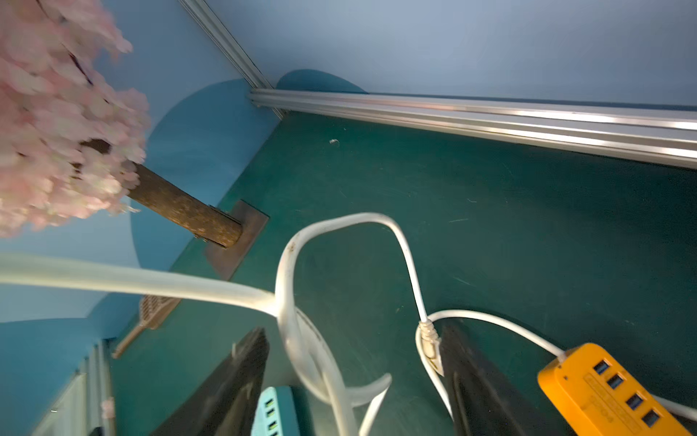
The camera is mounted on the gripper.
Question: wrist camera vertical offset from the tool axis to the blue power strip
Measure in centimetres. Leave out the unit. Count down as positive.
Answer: 26.2

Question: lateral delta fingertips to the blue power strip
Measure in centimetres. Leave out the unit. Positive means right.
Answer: -9.2

